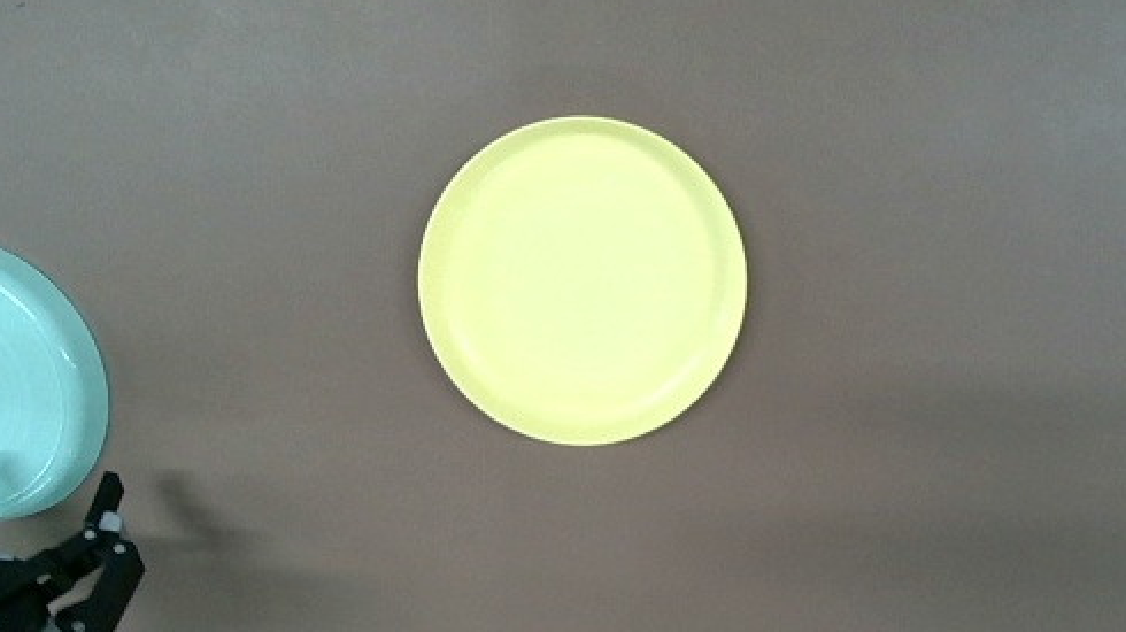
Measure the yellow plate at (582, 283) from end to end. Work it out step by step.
Physical size ≈ 18.6 cm
Edge pixels: (582, 118), (582, 444)
Size in the image = 444 - 118 = 326 px
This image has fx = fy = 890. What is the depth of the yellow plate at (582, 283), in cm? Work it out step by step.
Distance = focal length × physical size / size in the image = 890 × 18.6 / 326 = 50.8 cm
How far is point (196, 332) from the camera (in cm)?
53.9
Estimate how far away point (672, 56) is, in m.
0.49
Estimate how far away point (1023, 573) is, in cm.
54.7
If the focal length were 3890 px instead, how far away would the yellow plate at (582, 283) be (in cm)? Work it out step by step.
Distance = focal length × physical size / size in the image = 3890 × 18.6 / 326 = 221.9 cm
